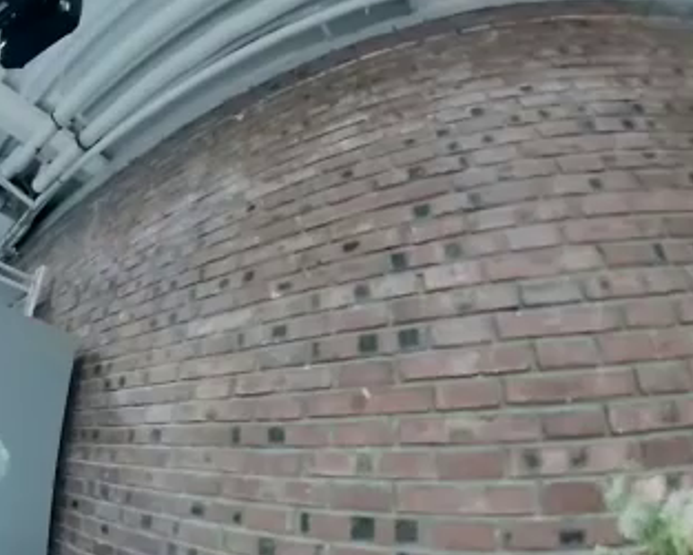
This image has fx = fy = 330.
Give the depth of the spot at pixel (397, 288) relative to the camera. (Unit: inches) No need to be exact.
Its depth is about 29 in.
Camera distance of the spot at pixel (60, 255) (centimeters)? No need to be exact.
About 139 cm.
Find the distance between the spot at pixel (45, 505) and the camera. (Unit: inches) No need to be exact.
About 22 in.
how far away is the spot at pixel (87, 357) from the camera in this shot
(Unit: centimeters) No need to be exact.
It's 93 cm away.
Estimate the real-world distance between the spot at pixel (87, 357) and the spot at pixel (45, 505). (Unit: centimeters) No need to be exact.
My estimate is 56 cm.
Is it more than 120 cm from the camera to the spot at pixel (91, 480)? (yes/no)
No.
